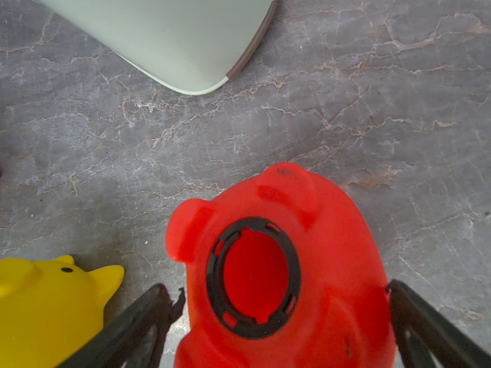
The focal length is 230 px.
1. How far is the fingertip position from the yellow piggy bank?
6.7 inches
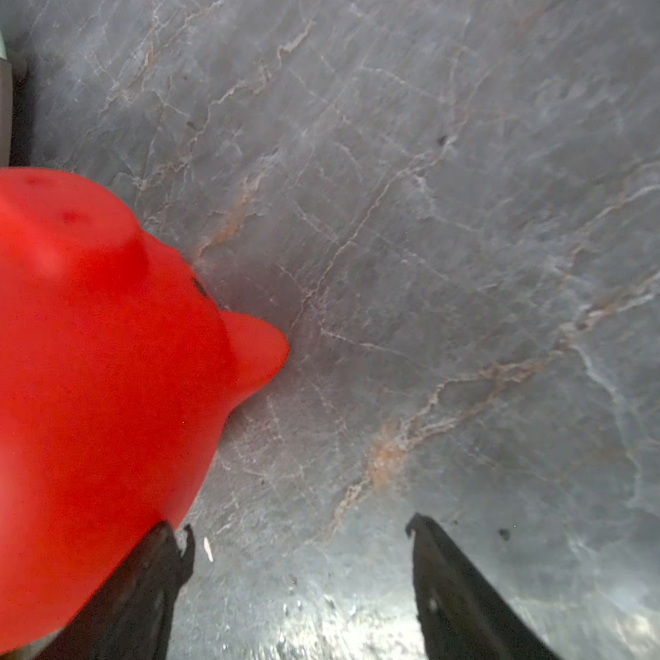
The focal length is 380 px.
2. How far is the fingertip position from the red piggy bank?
2.9 inches
